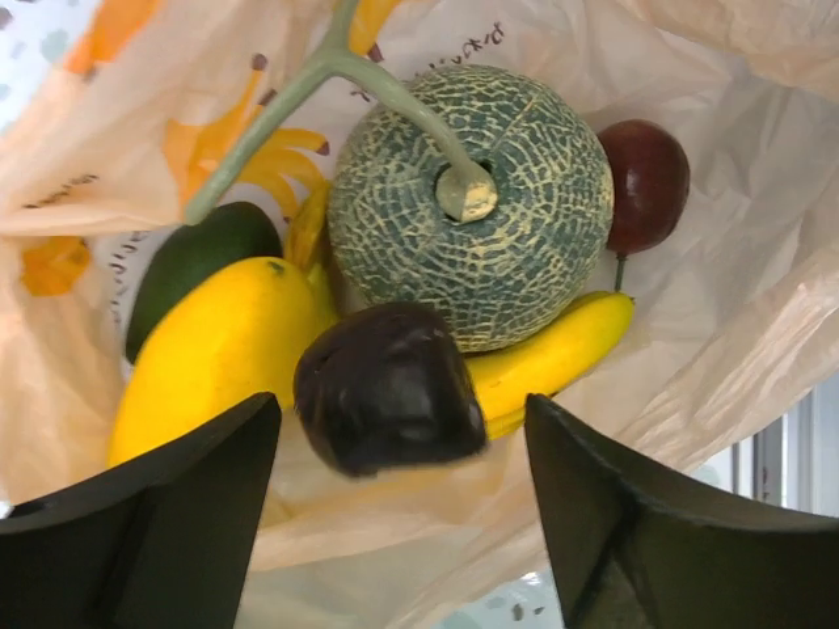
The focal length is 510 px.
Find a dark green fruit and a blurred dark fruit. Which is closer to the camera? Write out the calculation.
Dark green fruit: at (197, 256), depth ≈ 22.7 cm
Blurred dark fruit: at (387, 387), depth ≈ 11.8 cm
Comparison: 11.8 < 22.7
Closer to the camera: blurred dark fruit
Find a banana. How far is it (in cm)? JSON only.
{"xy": [557, 357], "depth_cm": 21.9}
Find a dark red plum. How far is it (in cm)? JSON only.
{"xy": [645, 184], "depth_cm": 23.4}
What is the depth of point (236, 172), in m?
0.16
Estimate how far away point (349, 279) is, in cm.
20.5
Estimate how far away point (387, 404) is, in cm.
11.7
